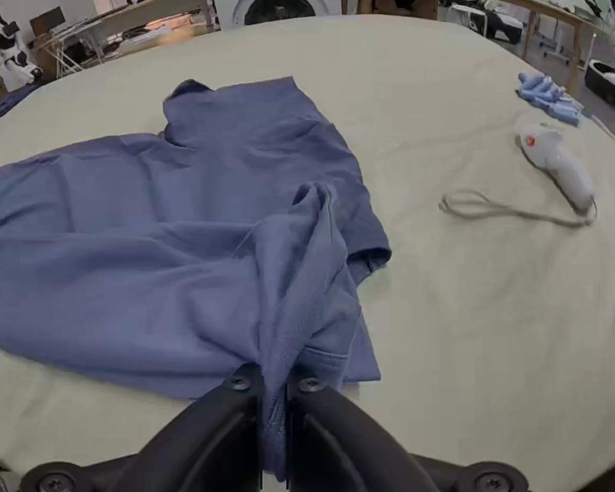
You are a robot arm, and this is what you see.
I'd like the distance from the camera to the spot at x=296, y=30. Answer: about 67.8cm
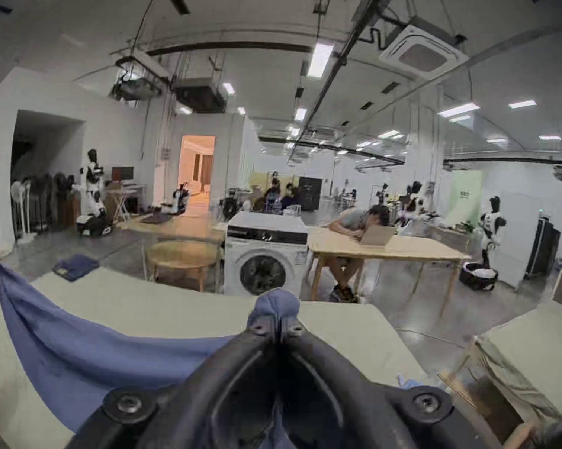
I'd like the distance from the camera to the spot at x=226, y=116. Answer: about 579.7cm
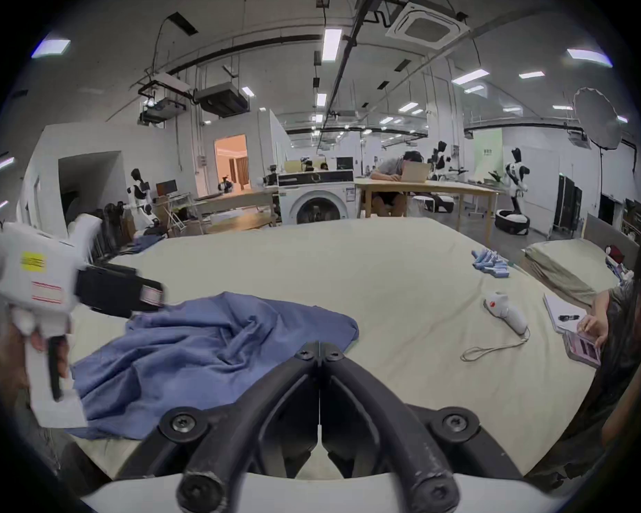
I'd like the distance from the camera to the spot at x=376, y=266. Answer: about 55.6cm
